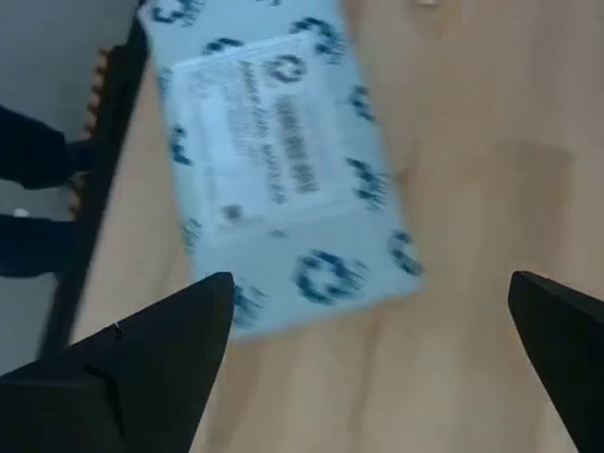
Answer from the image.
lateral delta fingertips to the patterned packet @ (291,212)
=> left by 1.4 inches
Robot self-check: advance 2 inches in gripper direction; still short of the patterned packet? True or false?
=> true
